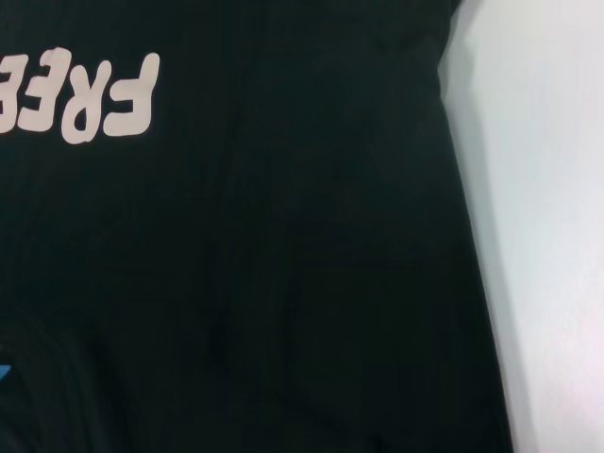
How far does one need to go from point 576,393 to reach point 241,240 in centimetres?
15.0

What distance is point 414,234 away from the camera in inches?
8.93

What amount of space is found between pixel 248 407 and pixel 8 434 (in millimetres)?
154

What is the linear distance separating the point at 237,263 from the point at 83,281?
9.8 cm

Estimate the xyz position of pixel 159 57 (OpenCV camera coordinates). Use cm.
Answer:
(-8.2, -9.5, 31.8)

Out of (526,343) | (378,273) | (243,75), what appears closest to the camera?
(526,343)

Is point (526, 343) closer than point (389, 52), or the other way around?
point (526, 343)

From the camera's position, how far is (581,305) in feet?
0.64

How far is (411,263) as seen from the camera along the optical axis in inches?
8.87

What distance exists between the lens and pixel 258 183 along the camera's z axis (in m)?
0.27

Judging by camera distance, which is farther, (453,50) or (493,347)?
(453,50)

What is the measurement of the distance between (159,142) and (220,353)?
11.7 cm

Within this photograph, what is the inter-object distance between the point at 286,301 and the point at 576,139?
0.13 metres

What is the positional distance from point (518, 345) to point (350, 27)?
15.4 centimetres

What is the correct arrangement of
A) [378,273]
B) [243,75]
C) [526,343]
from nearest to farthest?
[526,343]
[378,273]
[243,75]

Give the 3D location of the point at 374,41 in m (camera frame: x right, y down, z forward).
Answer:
(0.029, -0.082, 0.252)

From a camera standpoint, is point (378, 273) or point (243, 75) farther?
point (243, 75)

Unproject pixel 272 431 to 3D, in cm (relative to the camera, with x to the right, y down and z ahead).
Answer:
(-1.5, 8.5, 24.2)

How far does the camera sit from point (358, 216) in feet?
0.79

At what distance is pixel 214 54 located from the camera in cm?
29.8

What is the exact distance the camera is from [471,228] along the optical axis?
8.57 inches

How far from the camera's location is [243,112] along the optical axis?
28.0cm

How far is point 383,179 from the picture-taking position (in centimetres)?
23.8
